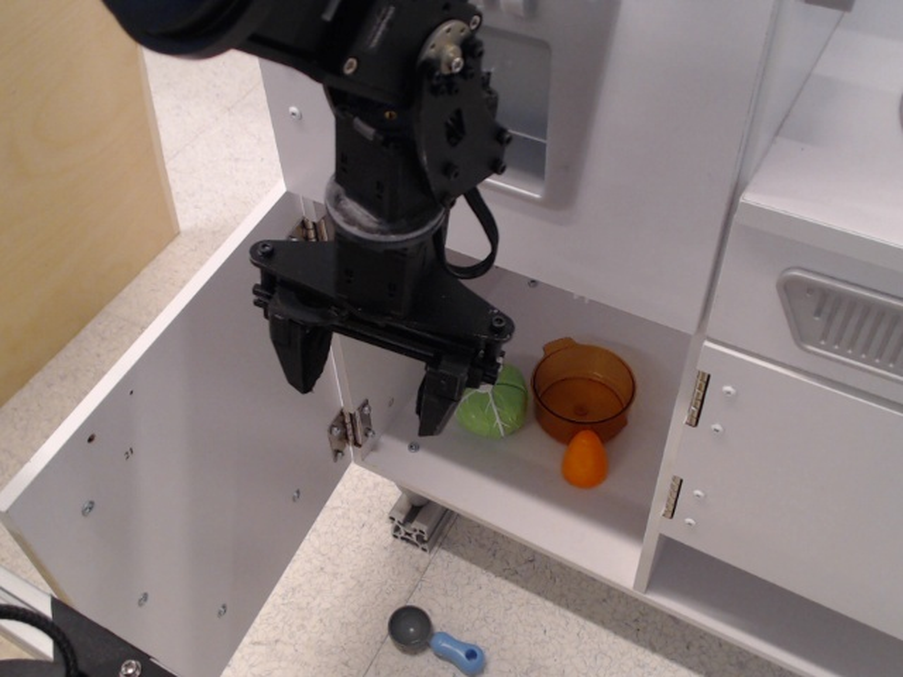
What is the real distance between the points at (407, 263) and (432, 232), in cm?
1.5
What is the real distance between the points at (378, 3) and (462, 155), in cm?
7.1
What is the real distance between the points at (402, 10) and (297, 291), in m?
0.148
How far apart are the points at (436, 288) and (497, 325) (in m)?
0.027
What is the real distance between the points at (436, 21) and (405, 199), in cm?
6.6
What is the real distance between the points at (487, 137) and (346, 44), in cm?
7.4
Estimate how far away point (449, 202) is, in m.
0.270
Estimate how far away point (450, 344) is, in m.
0.319
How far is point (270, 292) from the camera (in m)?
0.334
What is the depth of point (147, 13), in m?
0.160
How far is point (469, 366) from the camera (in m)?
0.322
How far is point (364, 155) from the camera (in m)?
0.259
